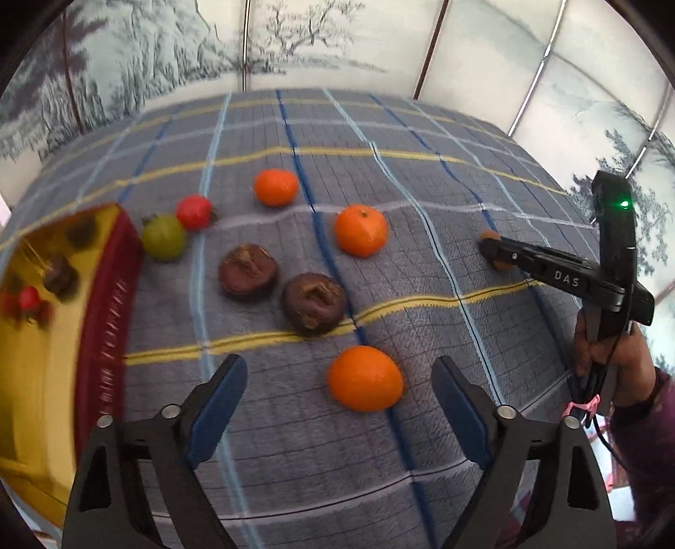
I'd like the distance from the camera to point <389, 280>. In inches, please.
7.4 inches
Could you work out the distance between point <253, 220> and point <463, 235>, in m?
0.202 metres
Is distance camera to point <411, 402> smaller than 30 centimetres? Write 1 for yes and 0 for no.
1
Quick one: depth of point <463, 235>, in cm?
24.1 centimetres
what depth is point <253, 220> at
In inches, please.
8.2 inches
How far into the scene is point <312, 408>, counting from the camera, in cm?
13.8 centimetres
